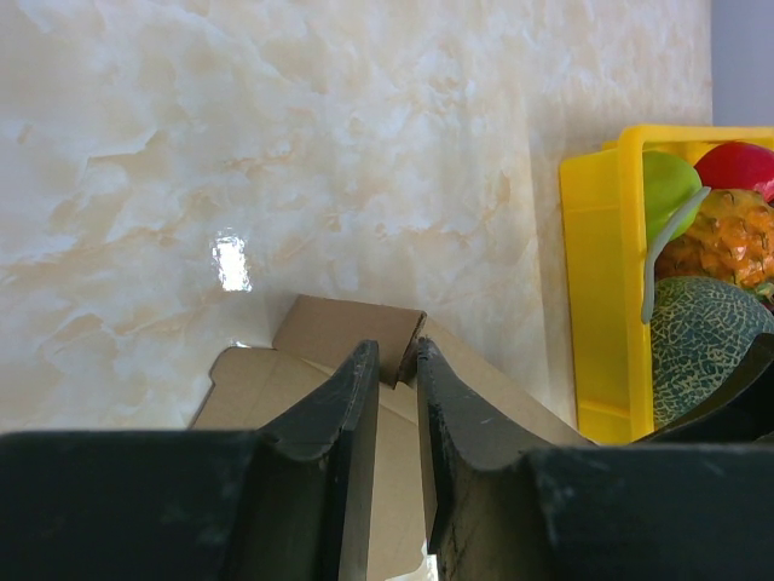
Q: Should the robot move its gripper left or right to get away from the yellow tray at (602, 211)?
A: left
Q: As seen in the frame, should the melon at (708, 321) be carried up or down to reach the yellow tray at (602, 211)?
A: up
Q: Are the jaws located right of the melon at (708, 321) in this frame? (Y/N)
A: N
